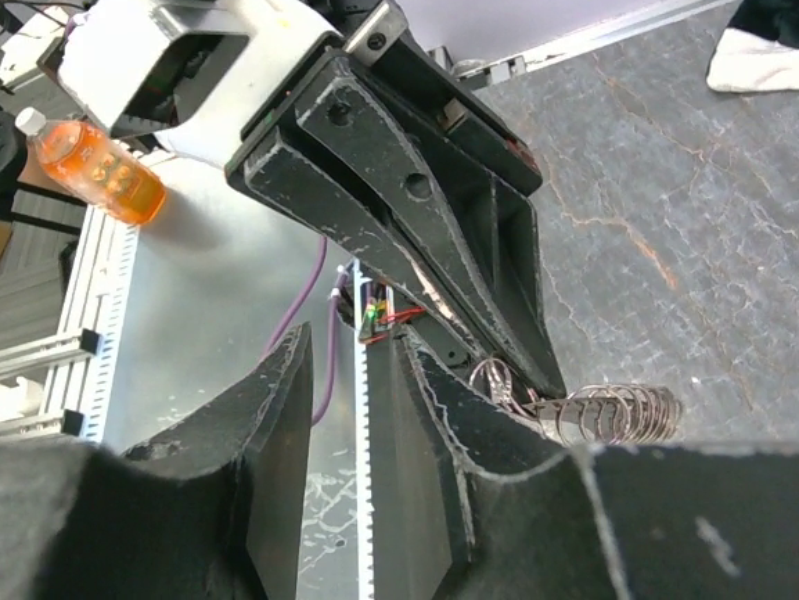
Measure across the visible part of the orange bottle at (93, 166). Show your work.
Actual span ≈ 20.7 cm
Edges: (18, 115), (159, 211)
Span in pixels = √((159 − 18)² + (211 − 115)²) = 171 px
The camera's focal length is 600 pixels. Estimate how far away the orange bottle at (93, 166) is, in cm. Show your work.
Depth = focal length × actual span / span in pixels = 600 × 20.7 / 171 = 72.6 cm
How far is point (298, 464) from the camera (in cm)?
11.1
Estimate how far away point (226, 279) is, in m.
0.731
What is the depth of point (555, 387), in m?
0.187
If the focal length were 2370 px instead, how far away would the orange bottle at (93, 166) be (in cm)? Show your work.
Depth = focal length × actual span / span in pixels = 2370 × 20.7 / 171 = 286.9 cm
